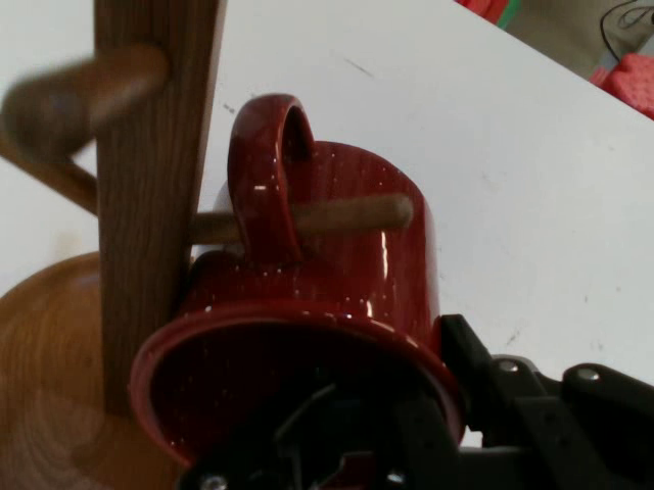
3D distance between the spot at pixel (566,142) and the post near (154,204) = 44.3 centimetres
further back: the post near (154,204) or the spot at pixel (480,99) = the spot at pixel (480,99)
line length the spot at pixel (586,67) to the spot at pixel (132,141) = 210.5 centimetres
